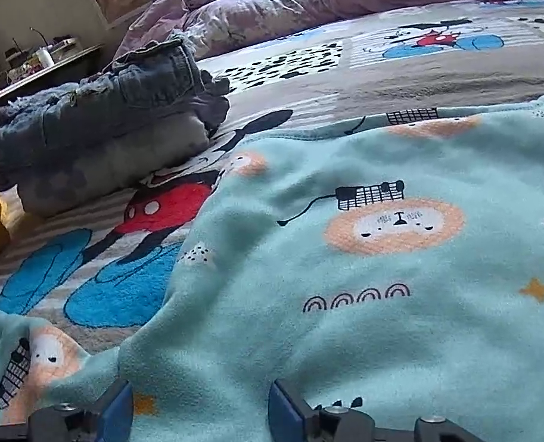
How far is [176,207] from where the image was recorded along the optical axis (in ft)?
1.096

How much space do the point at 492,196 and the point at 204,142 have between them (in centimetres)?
30.1

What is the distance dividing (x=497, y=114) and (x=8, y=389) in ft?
1.100

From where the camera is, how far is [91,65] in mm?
1837

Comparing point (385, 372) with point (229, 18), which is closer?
point (385, 372)

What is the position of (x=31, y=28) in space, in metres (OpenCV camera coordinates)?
(-1.109, -0.992, 1.795)

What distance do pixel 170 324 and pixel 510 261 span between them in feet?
0.489

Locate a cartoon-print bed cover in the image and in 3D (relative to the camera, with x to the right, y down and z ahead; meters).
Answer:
(415, 81), at (0.153, -0.149, 0.438)

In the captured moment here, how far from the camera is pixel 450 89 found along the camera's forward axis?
393 mm

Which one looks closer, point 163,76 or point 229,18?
point 163,76

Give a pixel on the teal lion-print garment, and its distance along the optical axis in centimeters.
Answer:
(445, 265), 18.0 centimeters

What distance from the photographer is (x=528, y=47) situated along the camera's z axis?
1.607 ft

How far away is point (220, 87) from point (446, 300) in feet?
1.251

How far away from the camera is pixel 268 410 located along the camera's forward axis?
14.2 centimetres

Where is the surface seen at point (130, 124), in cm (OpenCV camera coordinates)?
(-13.3, -9.6, 40.7)

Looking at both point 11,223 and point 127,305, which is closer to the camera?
point 127,305

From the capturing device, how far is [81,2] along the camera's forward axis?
5.621 feet

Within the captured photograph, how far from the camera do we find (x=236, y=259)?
0.738 ft

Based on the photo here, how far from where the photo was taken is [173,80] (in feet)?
1.284
